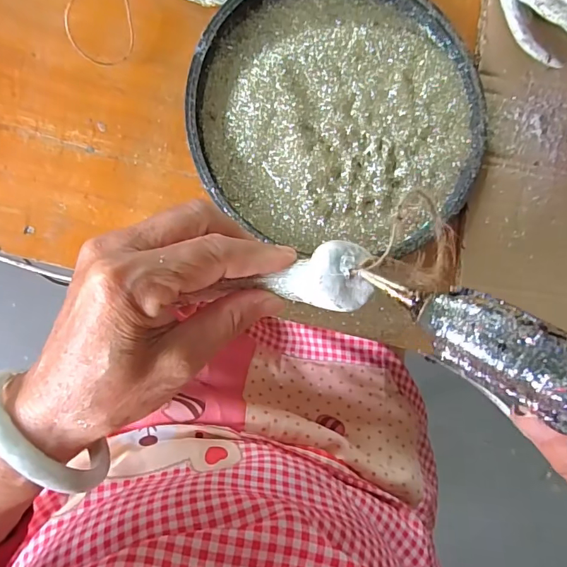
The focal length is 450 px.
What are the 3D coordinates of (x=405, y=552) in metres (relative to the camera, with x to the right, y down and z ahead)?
(0.102, 0.226, 0.378)

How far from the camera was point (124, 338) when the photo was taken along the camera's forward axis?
173mm

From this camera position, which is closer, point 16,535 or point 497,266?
point 16,535

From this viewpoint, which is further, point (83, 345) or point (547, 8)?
point (547, 8)

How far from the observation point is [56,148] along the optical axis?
335 millimetres

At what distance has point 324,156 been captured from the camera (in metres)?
0.358

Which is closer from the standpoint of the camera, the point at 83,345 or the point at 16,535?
the point at 83,345

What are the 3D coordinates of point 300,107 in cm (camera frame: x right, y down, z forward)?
(1.3, -13.7, 35.2)

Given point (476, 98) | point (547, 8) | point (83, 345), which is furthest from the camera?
point (476, 98)

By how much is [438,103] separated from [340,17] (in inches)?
4.15

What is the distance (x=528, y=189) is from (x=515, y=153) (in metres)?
0.032

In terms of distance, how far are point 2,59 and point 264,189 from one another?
0.704ft

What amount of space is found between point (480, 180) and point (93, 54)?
31.8 centimetres

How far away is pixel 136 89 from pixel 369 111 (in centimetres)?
18.2

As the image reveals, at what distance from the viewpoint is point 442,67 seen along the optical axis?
37.1 cm

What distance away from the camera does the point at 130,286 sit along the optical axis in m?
0.168

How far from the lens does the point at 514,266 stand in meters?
0.372

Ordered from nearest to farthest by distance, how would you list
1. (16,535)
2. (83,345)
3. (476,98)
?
(83,345) → (16,535) → (476,98)

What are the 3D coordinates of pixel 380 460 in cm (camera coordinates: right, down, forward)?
(8.9, 16.2, 41.1)

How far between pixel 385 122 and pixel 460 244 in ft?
0.382

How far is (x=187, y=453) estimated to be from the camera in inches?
13.98

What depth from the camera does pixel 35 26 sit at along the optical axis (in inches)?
13.33

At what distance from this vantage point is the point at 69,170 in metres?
0.335
